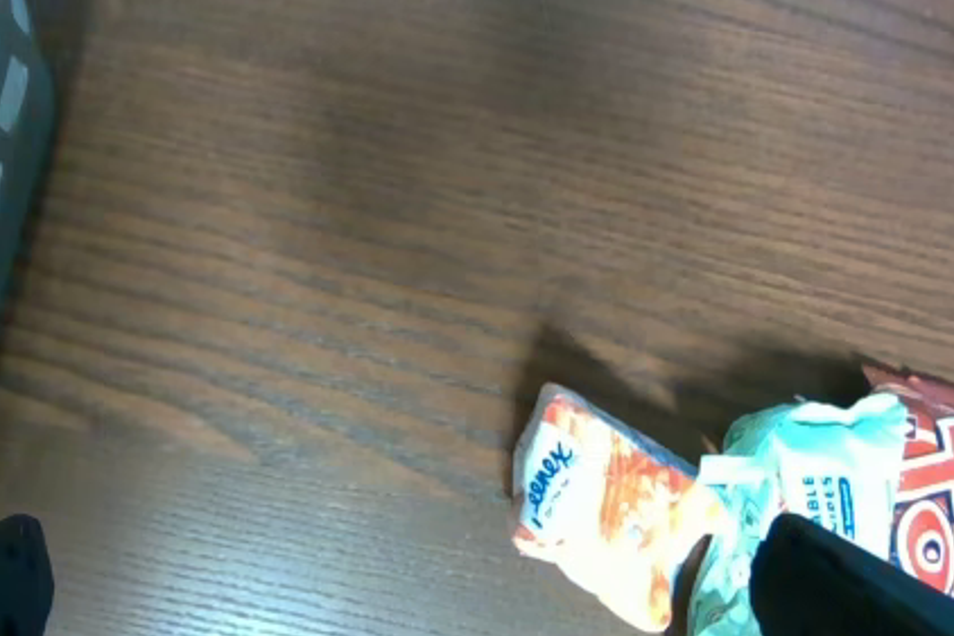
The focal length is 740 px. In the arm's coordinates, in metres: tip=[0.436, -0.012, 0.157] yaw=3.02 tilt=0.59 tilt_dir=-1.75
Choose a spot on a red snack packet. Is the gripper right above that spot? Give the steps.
Red snack packet: pixel (943, 530)
Where the gripper would land: (379, 454)
Gap right in the image ~ 0.185 m
Gap up in the image ~ -0.022 m
Image right, in the arm's axes = (cos(yaw), sin(yaw)) = (cos(3.02), sin(3.02)) = (-0.993, 0.121)
Image up, in the arm's axes = (-sin(yaw), cos(yaw)) = (-0.121, -0.993)
Move = gap right * image right + gap up * image up = 0.185 * (-0.993, 0.121) + (-0.022) * (-0.121, -0.993) = (-0.181, 0.044) m
Target = tip + move = (0.436, -0.012) + (-0.181, 0.044) = (0.255, 0.032) m
Length of the move = sqrt((-0.181)**2 + 0.044**2) = 0.186 m
Lined up (within 0.02 m)? 0.186 >= 0.02, so no
